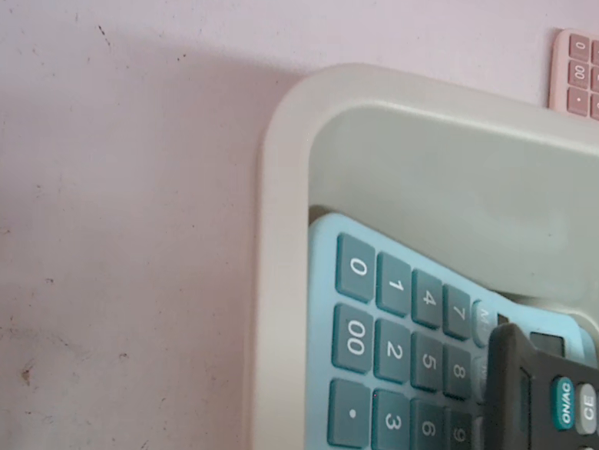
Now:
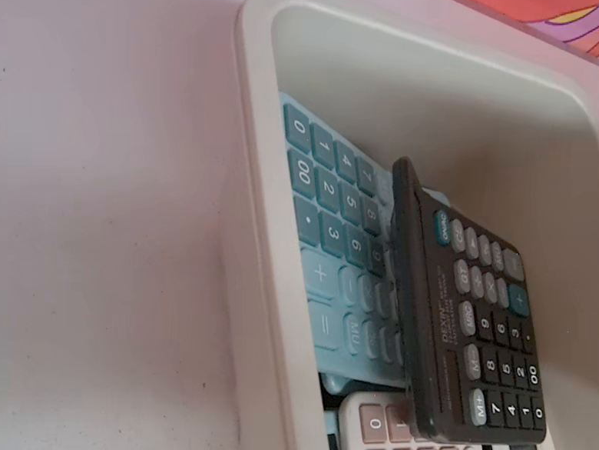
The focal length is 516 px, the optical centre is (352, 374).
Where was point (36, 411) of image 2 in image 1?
[232, 315]
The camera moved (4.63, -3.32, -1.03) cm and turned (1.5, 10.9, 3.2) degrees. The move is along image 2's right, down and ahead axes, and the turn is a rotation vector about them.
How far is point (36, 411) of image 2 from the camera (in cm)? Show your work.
In image 1: (232, 315)
Lens distortion: small
With the camera's turn undone = (232, 315) rotated by (-1.5, -10.9, -3.2) degrees = (120, 335)
Parallax in x = 120 - 36 = 84 px
Pixels from centre = 120 - 352 = -232 px
Depth = (focal length · move right - pixels from centre · move ahead) / parallax = (516 · 4.63 - (-232) · (-1.03)) / 84 = (2389.08 - 238.96) / 84 = 2150.12 / 84 = 25.6 cm
